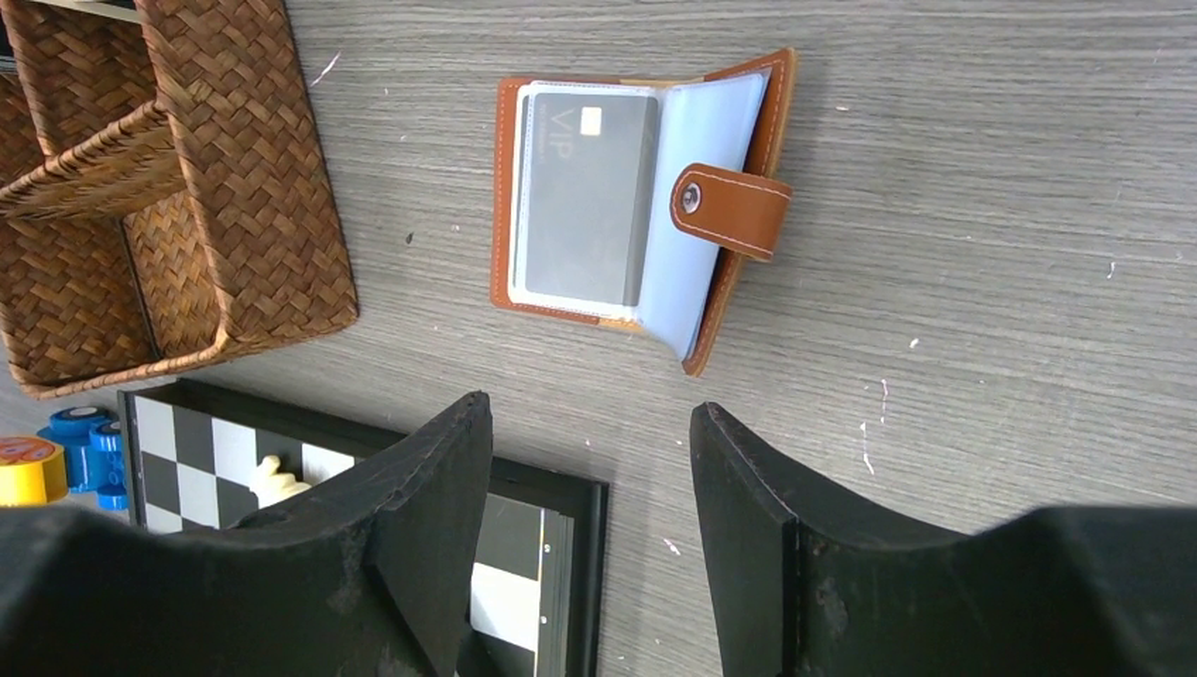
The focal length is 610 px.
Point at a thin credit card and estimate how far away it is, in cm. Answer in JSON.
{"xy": [587, 168], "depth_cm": 25.8}
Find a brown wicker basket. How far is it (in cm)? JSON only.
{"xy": [177, 260], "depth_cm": 38.9}
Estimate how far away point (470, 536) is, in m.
0.124
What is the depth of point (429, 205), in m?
0.304
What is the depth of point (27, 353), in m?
0.349
